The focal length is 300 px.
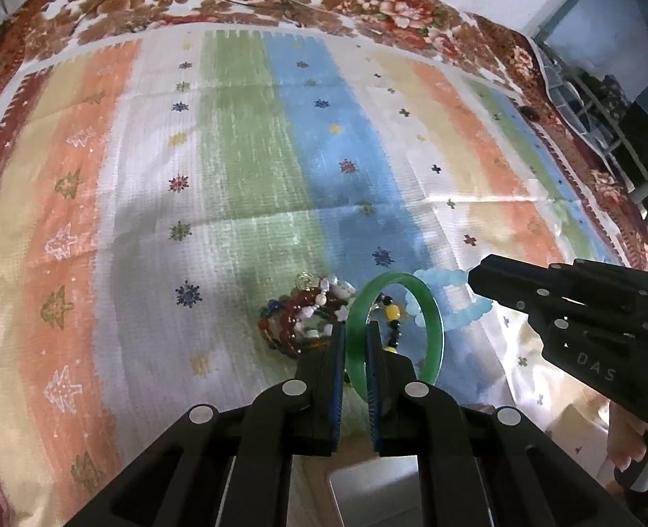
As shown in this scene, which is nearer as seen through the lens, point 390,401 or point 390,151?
point 390,401

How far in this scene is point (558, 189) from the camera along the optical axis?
1.748ft

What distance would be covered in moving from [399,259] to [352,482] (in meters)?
0.222

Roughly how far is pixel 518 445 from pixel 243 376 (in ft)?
0.680

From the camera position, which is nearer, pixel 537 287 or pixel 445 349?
pixel 537 287

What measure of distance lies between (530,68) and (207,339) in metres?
1.331

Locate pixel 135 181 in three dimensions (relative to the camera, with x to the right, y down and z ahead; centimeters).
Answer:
(-19.3, -8.1, 25.2)

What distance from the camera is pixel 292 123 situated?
34.1cm

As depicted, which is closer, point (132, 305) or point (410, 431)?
point (410, 431)

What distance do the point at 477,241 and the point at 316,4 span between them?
0.696 m

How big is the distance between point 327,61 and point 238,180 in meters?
0.313

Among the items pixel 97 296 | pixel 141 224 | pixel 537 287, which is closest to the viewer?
pixel 537 287

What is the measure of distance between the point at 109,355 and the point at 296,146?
0.287 m

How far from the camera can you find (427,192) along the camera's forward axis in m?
0.361

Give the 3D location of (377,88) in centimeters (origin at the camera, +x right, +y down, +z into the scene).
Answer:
(8.3, -29.4, 43.5)

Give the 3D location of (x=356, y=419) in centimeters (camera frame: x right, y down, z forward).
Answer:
(2.5, 13.3, 22.9)

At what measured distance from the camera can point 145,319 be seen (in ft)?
0.687

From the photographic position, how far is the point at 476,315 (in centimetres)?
16.0

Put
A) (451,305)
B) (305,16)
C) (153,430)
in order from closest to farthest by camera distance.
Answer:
1. (153,430)
2. (451,305)
3. (305,16)

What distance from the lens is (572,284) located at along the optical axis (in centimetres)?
13.0

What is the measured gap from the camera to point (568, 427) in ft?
0.888

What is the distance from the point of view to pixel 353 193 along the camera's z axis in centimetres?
32.3

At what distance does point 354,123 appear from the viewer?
0.373 meters
